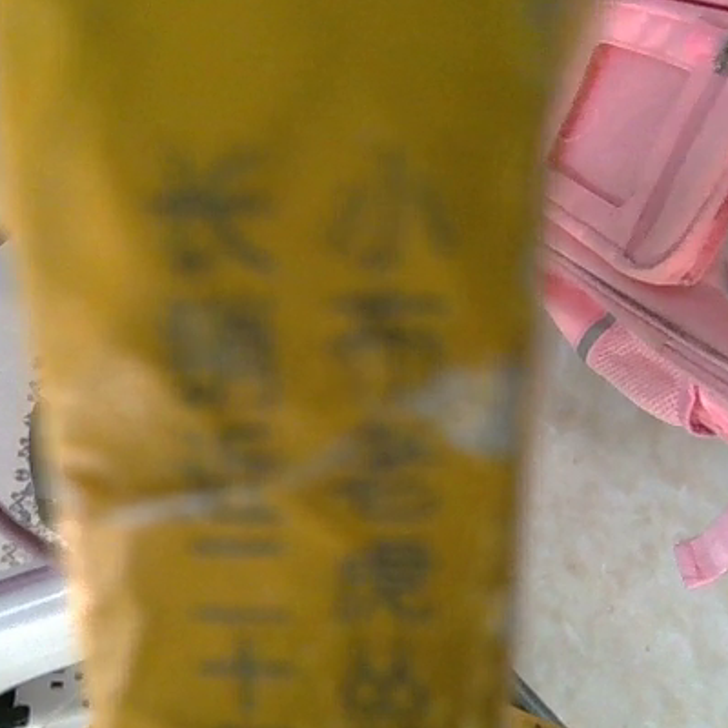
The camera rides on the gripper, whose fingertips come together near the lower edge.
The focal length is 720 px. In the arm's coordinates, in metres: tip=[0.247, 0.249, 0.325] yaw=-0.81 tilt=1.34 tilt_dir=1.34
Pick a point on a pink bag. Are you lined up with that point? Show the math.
Pink bag: pixel (725, 233)
Going straight down, the gripper lands: right of the picture
Gap right in the picture ≈ -0.045 m
Gap up in the picture ≈ 0.201 m
Picture right, in the arm's axes = (cos(yaw), sin(yaw)) = (cos(-0.81), sin(-0.81)) = (0.689, -0.724)
Picture up, in the arm's axes = (-sin(yaw), cos(yaw)) = (0.724, 0.689)
Move = gap right × picture right + gap up × picture up = -0.045 × (0.689, -0.724) + 0.201 × (0.724, 0.689) = (0.115, 0.171) m
Goal = tip + move = (0.247, 0.249) + (0.115, 0.171) = (0.362, 0.420) m
Distance to move = √(0.115² + 0.171²) = 0.206 m
Lined up (within 0.02 m)? 0.206 ≥ 0.02, so no
